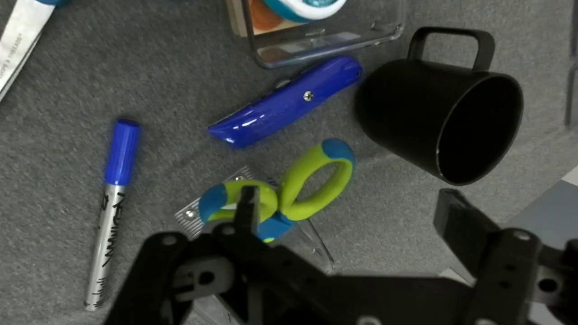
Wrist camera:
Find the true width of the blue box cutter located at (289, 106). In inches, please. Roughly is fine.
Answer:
Maybe 1 inch.
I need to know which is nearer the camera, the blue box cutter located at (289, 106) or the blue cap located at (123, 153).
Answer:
The blue cap sits closer.
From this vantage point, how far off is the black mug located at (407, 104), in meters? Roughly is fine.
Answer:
About 0.25 meters from the camera.
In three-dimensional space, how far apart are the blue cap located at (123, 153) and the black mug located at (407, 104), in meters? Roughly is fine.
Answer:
Roughly 0.21 meters in a straight line.
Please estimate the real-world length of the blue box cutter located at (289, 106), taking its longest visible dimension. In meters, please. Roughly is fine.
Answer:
Maybe 0.13 meters.
